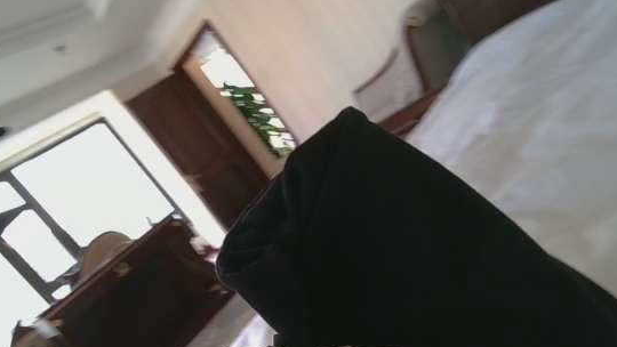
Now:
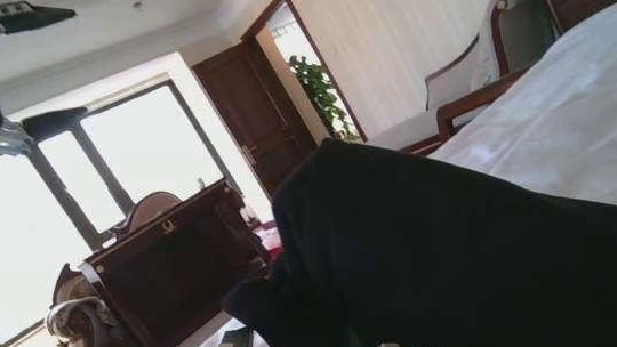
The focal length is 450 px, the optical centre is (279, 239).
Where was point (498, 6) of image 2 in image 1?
[410, 23]
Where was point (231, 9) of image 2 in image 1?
[156, 42]
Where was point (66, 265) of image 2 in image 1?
[19, 322]
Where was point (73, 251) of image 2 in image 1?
[24, 305]
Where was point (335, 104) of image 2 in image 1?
[270, 122]
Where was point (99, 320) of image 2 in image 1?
out of view
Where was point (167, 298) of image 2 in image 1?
[130, 340]
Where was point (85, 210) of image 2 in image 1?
[28, 261]
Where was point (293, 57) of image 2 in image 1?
[222, 82]
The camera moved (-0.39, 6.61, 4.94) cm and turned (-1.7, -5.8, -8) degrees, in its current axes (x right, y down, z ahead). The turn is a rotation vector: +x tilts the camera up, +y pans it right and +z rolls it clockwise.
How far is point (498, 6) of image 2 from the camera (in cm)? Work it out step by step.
In image 1: (410, 23)
Lens distortion: small
Corrected for the turn = (410, 23) rotated by (1.7, 5.8, 8) degrees = (495, 22)
Parallax in y = 22 - 6 = 16 px
Pixels from centre = 22 - 239 = -217 px
Depth = (focal length · move down - pixels from centre · move ahead) / parallax = (450 · 6.61 - (-217) · 4.94) / 16 = (2974.5 - (-1071.98)) / 16 = 4046.48 / 16 = 252.9 cm
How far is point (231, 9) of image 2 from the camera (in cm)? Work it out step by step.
In image 1: (156, 42)
Lens distortion: small
Corrected for the turn = (156, 42) rotated by (1.7, 5.8, 8) degrees = (231, 18)
Parallax in y = 18 - 9 = 9 px, too small to triangulate
Depth ≈ 489.9 cm
